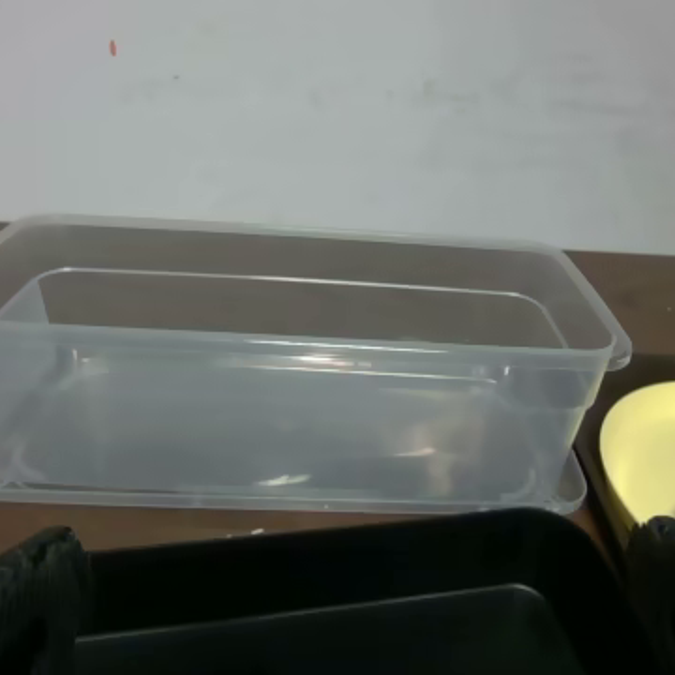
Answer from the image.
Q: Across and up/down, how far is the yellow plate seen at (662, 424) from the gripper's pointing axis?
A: right 18.9 cm, down 13.8 cm
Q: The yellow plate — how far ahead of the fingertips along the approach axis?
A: 23.9 cm
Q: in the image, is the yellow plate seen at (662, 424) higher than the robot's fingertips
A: yes
